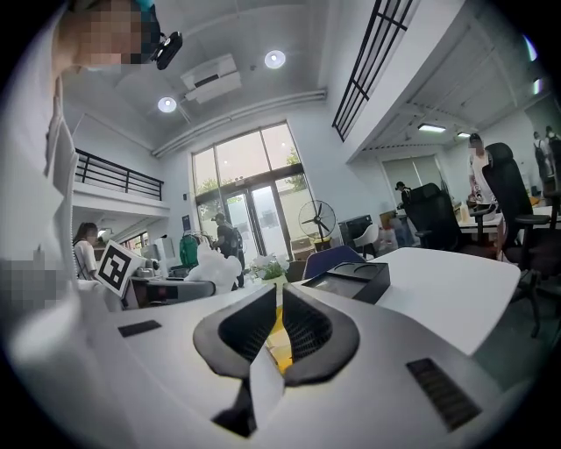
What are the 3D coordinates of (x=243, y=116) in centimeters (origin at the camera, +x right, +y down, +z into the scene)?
(-118.0, -319.8, 339.8)

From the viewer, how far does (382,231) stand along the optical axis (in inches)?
105.91

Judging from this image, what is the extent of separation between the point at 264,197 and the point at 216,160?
83.17 inches

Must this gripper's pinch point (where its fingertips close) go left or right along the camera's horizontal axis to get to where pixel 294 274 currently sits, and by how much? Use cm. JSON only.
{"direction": "right", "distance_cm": 14.2}

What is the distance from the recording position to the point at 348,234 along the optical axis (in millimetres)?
2541

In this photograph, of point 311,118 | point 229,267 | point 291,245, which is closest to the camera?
point 229,267

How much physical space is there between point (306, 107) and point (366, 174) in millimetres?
2907

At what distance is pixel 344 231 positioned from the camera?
263.2 centimetres

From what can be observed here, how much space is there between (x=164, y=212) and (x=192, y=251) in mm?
2166

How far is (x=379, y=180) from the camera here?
3243mm

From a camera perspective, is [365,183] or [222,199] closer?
[365,183]

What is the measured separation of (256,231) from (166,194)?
3.39m

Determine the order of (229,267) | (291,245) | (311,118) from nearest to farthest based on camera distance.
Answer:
(229,267)
(291,245)
(311,118)

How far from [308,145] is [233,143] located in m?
2.44

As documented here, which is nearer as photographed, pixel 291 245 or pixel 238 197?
pixel 291 245

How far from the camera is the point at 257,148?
3834 millimetres

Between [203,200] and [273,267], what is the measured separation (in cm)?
410.5

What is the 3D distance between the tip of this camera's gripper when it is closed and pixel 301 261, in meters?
1.27

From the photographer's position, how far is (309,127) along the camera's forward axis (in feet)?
11.50

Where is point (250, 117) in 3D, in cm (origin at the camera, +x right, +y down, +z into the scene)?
(-101.8, -331.9, 364.0)

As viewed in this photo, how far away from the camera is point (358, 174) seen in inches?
130.01

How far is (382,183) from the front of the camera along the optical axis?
3230mm

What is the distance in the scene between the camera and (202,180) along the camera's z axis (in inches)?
153.17

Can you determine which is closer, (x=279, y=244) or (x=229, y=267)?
(x=229, y=267)

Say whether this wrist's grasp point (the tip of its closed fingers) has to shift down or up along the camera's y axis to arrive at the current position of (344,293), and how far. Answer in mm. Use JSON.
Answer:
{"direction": "down", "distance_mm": 147}

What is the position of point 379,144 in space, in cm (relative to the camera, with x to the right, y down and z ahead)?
(286.2, -219.8, 302.2)

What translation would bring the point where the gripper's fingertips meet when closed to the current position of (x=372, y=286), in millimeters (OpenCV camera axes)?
(251, 127, 189)
